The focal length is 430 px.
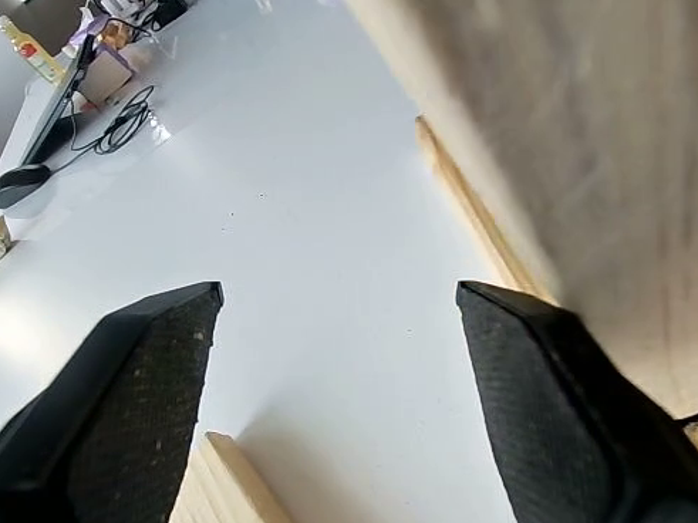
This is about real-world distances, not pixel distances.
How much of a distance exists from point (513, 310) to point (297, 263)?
20.2cm

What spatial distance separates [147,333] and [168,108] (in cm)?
62.4

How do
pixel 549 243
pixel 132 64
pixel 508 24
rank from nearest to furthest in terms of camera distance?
pixel 508 24 → pixel 549 243 → pixel 132 64

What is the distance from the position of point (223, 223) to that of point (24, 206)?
488 mm

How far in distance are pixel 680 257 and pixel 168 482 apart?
9.6 cm

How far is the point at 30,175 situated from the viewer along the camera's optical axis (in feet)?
2.13

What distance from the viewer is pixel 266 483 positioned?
182 millimetres

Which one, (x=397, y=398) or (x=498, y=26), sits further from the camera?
(x=397, y=398)

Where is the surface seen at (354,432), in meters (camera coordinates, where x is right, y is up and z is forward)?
(0.002, -0.071, 0.178)

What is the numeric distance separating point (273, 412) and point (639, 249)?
17.0 cm

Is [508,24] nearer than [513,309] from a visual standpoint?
Yes

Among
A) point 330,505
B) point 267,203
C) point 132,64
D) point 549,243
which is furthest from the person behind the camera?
point 132,64

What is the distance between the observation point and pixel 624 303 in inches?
3.30

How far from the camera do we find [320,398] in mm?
197

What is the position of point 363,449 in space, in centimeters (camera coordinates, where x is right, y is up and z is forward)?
(0.5, -7.5, 17.2)

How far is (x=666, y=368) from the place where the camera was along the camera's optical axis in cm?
9.7

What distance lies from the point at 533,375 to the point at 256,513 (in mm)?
133

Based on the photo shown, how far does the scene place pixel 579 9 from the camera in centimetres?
5.1

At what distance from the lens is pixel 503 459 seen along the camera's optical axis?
3.15 inches

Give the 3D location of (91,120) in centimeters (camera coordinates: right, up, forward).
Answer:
(-45.7, 25.1, 74.5)

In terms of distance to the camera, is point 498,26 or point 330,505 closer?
point 498,26

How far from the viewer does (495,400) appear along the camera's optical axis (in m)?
0.08

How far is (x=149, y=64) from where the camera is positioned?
79.4 cm
